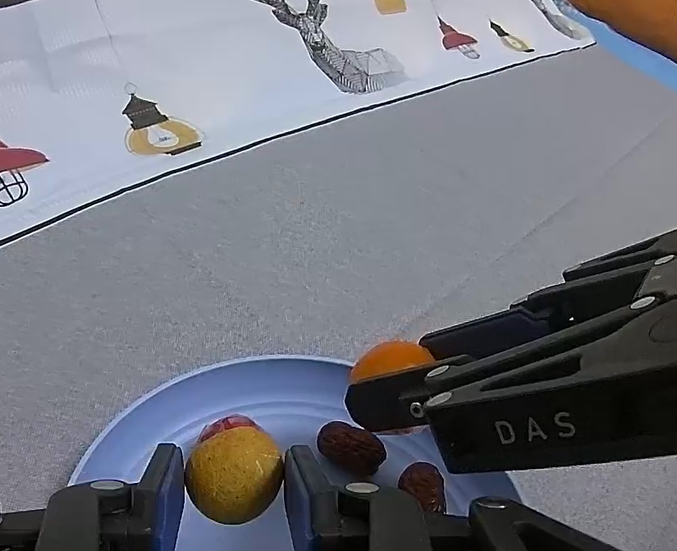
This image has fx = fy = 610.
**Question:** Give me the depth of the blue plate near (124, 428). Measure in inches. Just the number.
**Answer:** 9.6

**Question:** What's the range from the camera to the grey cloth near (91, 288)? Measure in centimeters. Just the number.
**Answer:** 33.4

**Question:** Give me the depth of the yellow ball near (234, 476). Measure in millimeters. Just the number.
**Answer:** 131

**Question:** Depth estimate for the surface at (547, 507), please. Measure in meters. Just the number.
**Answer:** 0.280

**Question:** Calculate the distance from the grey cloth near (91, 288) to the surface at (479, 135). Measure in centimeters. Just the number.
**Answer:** 40.9

